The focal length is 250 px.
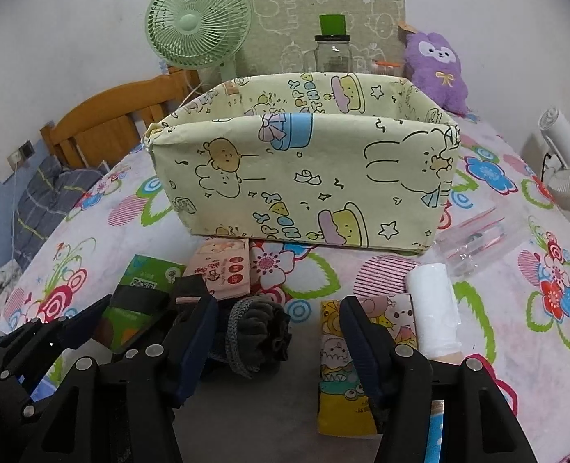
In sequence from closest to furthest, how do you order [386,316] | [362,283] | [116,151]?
[386,316] → [362,283] → [116,151]

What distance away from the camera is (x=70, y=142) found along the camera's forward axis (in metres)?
0.779

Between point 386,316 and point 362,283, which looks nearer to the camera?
point 386,316

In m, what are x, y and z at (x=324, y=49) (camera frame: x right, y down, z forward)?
(0.078, -0.349, 0.390)

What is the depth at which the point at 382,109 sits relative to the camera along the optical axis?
0.224 metres

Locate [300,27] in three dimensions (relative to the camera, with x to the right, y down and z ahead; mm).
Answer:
(41, -494, 464)

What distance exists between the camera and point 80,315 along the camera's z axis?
0.373 ft

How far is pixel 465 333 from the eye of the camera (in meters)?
0.119

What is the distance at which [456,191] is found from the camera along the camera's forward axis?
0.701 feet

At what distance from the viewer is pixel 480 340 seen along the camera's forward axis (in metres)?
0.112

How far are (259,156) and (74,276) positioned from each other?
22.5cm

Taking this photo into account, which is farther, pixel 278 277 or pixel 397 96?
pixel 397 96

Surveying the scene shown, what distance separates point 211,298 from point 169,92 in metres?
0.721

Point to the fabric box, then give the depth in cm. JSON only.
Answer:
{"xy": [304, 177], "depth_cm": 14.0}

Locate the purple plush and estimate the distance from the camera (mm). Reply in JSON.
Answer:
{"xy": [438, 66], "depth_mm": 364}

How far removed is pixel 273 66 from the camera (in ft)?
1.803

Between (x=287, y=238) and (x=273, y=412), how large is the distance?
11.5cm

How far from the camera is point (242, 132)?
0.123 m

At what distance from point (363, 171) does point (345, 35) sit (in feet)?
1.400
